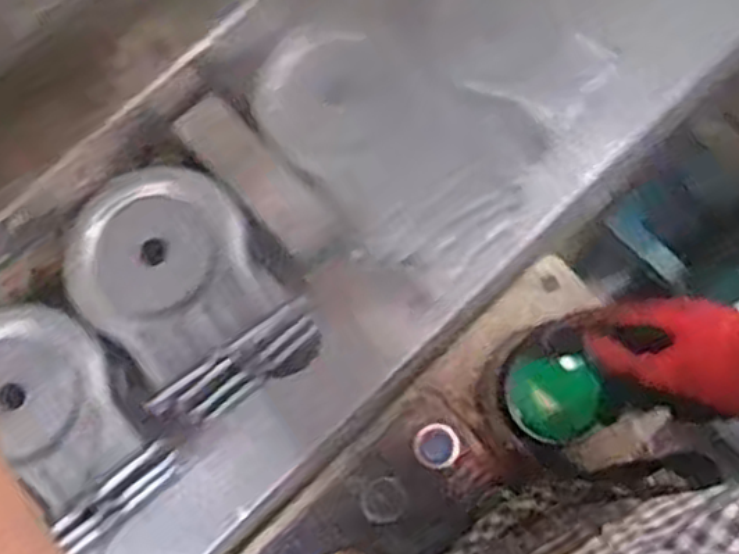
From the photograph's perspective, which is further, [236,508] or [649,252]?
[649,252]

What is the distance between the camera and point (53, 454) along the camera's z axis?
528mm

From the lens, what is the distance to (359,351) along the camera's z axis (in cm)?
62.9

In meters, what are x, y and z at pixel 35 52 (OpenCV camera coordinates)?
(-0.165, -0.112, 0.501)

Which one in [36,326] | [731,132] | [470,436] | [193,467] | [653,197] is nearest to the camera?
[36,326]

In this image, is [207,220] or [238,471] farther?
[238,471]

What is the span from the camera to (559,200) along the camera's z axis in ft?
2.05

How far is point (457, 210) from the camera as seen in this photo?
1.975 ft

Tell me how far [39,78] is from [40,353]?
0.14 metres

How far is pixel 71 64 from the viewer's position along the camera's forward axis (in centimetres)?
51.6

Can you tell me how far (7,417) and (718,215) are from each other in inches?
31.71

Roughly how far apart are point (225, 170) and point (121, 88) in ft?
0.23

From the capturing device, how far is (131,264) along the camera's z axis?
545 mm

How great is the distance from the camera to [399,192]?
586 millimetres

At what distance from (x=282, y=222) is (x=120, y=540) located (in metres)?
0.22

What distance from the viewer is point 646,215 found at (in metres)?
1.10

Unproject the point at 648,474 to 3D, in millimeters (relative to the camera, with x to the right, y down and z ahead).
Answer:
(152, 108, 531)

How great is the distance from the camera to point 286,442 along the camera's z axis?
0.61 meters

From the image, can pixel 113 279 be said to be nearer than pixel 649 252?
Yes

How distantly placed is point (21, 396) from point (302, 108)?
219mm

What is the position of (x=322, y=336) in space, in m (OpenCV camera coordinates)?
(-0.029, 0.038, 0.628)

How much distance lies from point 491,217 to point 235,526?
248 millimetres

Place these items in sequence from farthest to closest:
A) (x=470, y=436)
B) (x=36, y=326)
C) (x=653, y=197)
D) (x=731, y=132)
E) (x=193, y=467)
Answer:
1. (x=653, y=197)
2. (x=731, y=132)
3. (x=470, y=436)
4. (x=193, y=467)
5. (x=36, y=326)
